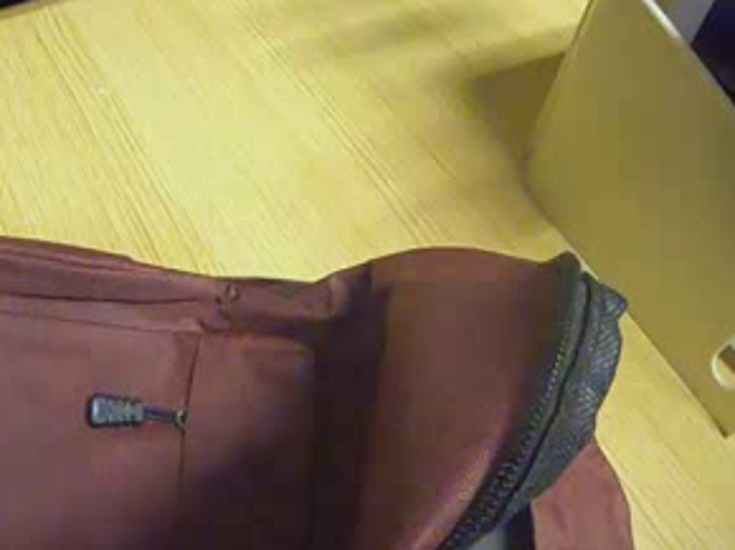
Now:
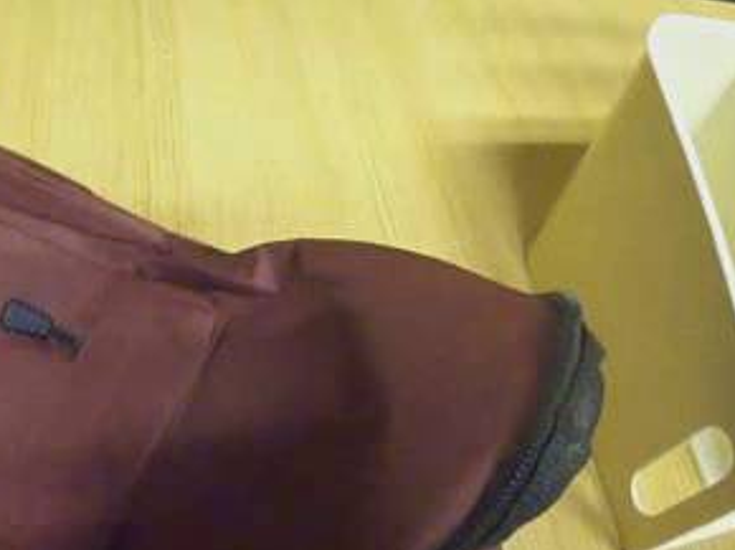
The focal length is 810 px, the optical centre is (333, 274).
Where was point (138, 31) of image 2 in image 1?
[53, 71]
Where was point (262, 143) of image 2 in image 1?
[232, 150]
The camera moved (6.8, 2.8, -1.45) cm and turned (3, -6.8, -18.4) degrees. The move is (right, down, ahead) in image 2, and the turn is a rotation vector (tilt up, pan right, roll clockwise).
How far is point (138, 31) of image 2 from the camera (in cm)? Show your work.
Same point in image 1: (53, 71)
Lens distortion: too large to triangulate
Estimated depth ≈ 55.6 cm
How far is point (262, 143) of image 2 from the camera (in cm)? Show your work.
Same point in image 1: (232, 150)
Lens distortion: too large to triangulate
Estimated depth ≈ 51.4 cm
